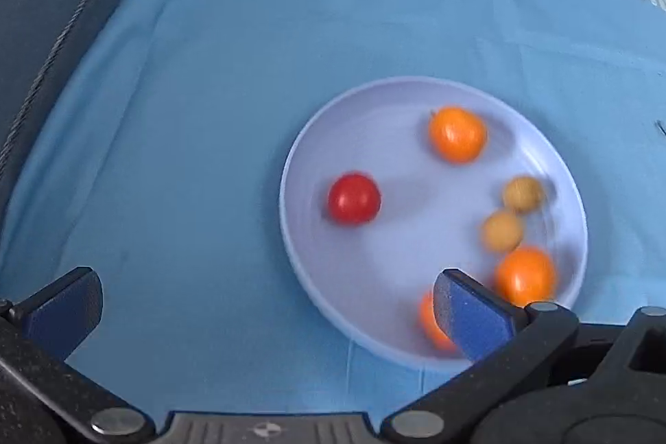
(1) Pretend the robot grabs the orange fruit at (458, 132) and brings it to the red fruit at (352, 197). Does the gripper carry it left or right in the frame?
Solution: Left.
(2) Would the robot find the red fruit at (352, 197) too wide for its fingers, which open to 2cm? Reply YES or NO.
Solution: YES.
